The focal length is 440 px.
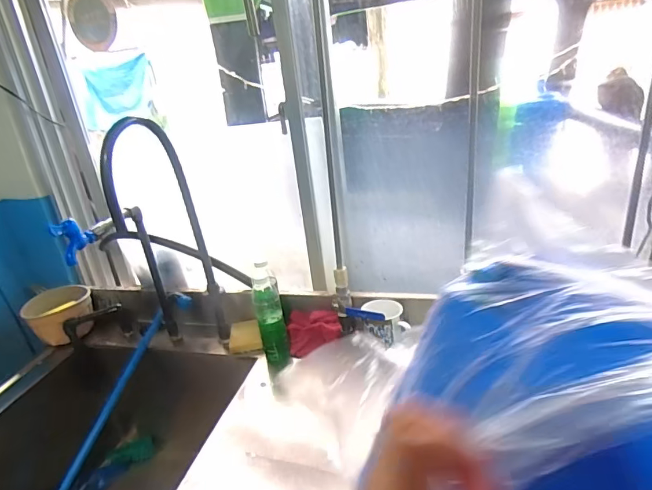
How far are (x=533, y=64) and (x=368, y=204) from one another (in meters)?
1.795

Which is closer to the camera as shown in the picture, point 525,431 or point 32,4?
point 525,431

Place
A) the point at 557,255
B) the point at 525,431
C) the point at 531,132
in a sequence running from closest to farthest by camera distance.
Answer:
1. the point at 525,431
2. the point at 557,255
3. the point at 531,132

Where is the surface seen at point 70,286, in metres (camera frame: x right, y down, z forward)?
(-0.725, 0.120, 1.226)

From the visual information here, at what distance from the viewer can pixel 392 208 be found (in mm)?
1010

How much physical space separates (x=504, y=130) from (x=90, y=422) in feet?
7.479

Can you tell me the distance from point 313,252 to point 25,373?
0.770 m

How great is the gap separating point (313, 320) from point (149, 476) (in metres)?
0.690

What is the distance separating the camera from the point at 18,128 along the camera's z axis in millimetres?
1112

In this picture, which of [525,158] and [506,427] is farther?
[525,158]

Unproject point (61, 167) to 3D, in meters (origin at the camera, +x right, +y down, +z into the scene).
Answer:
(-0.735, -0.213, 1.202)

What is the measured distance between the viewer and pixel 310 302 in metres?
1.061

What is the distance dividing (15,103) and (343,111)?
2.732 feet

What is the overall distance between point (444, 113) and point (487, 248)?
559 millimetres

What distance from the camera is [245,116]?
1644mm

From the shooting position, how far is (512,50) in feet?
7.692

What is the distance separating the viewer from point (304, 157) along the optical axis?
3.326 feet

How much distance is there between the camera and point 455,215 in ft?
3.150

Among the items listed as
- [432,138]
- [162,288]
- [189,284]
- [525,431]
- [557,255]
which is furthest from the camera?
[189,284]

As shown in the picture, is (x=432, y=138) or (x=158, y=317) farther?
(x=158, y=317)

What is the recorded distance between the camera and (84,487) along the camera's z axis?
3.659ft

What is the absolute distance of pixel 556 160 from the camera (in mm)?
2406

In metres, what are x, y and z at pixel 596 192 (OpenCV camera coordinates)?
(1.360, -0.262, 2.295)
